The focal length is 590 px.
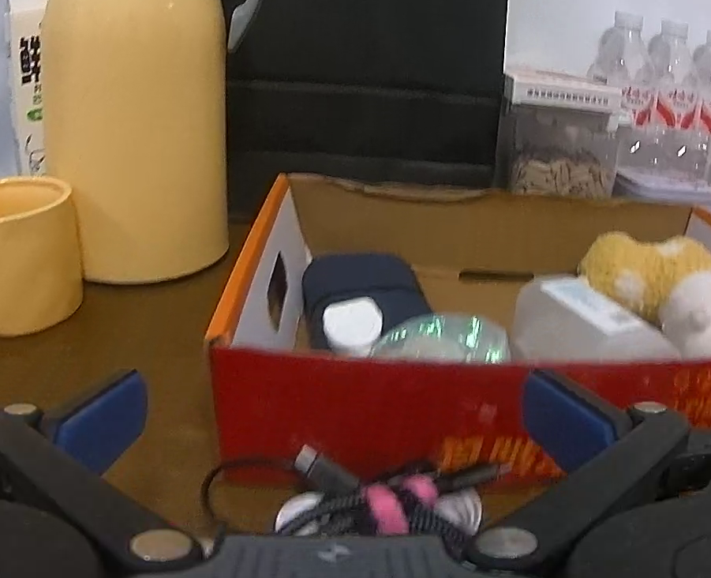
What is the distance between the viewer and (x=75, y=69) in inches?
12.95

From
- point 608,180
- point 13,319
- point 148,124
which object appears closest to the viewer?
point 13,319

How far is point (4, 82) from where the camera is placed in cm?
57.3

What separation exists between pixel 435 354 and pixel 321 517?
0.080 m

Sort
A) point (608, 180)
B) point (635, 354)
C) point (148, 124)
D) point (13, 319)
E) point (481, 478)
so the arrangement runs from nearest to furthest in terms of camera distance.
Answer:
point (481, 478) < point (635, 354) < point (13, 319) < point (148, 124) < point (608, 180)

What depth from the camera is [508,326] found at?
376mm

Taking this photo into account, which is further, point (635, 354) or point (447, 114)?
point (447, 114)

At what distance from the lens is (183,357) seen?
1.052ft

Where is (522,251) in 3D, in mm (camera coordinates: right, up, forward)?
(124, 26, 426)

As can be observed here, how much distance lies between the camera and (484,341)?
23.8 cm

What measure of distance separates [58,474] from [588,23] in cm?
64.9

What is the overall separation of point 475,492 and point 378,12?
39.2 centimetres

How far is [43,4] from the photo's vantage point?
38.6 centimetres

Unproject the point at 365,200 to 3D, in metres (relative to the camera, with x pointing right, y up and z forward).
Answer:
(0.007, 0.062, 0.410)

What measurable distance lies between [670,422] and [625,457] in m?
0.016

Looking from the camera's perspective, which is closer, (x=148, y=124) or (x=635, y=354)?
(x=635, y=354)

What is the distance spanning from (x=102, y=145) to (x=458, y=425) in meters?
0.281

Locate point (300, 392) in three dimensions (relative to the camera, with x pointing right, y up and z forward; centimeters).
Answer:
(-2.0, -3.7, 20.8)

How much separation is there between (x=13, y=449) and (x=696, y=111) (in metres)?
0.675

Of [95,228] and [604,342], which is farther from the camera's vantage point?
[95,228]

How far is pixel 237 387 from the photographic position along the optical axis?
20.8 cm

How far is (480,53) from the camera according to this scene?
466mm

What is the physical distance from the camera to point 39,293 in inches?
12.56
